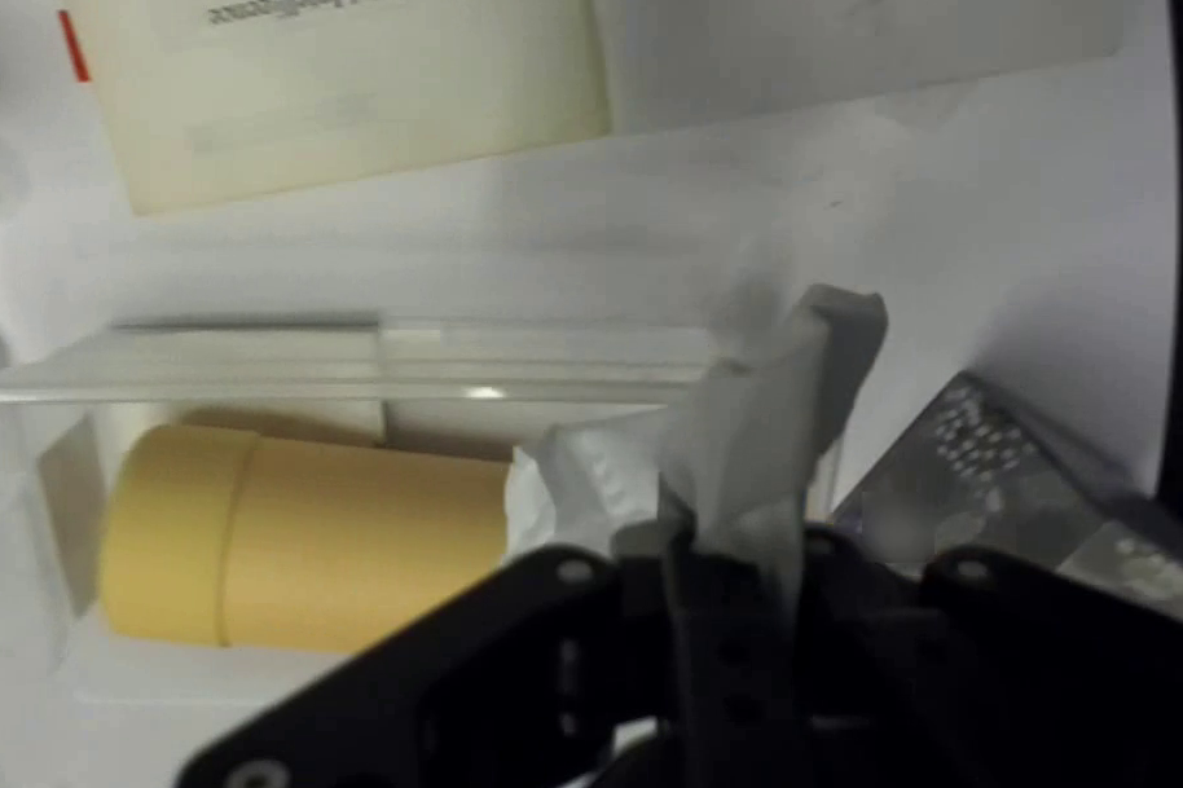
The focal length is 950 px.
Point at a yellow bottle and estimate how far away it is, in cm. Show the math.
Pixel: (342, 540)
Opposite edges: (291, 650), (314, 442)
Apparent span = sqrt((314 - 291)**2 + (650 - 442)**2) = 209 px
Actual span ~ 8.8 cm
Depth = focal length * actual span / apparent span = 950 * 8.8 / 209 = 40.0 cm
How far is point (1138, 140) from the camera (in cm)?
40.5
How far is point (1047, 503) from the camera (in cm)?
37.1
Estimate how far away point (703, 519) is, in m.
0.133
